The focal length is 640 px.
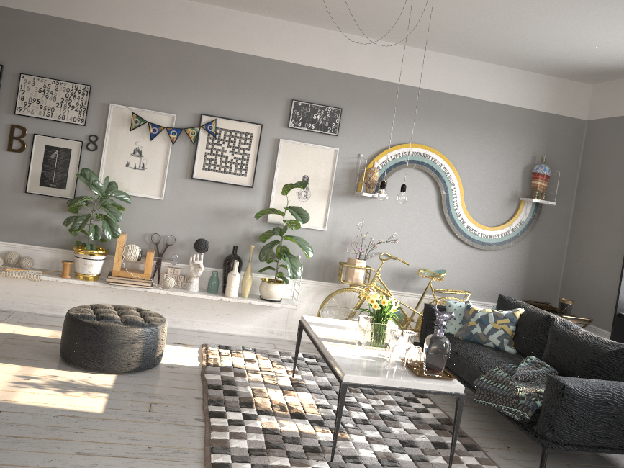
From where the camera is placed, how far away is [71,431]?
11.4 ft

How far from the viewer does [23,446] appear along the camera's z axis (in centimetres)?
324

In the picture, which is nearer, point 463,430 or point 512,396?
point 512,396

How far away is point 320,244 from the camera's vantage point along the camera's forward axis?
619cm

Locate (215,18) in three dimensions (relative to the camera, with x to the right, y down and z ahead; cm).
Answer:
(-89, -199, 580)

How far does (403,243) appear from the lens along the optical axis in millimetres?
6340

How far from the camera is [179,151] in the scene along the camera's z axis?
5.86 metres

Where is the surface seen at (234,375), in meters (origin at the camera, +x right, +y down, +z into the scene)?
(-0.57, 1.05, 4.79)

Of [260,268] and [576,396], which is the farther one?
[260,268]

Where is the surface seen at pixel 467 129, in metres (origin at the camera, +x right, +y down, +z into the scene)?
(1.57, -1.05, 6.34)

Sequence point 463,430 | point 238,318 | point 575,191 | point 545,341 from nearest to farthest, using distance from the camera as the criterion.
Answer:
point 463,430, point 545,341, point 238,318, point 575,191

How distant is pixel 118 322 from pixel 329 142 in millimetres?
2654

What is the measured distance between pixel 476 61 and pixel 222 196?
2.86 meters

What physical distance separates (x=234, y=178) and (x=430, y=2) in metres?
2.39

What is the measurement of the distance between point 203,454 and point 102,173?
124 inches

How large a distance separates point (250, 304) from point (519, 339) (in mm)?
2463

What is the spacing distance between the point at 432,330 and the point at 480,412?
980 millimetres

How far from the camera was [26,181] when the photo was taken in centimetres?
563

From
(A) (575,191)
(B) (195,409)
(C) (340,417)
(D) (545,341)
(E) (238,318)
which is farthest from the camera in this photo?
(A) (575,191)

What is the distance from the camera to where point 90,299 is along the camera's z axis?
586cm

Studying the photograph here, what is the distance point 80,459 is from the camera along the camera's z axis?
3187 millimetres

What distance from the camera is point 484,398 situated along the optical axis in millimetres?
4348

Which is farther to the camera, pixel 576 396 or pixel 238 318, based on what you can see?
pixel 238 318
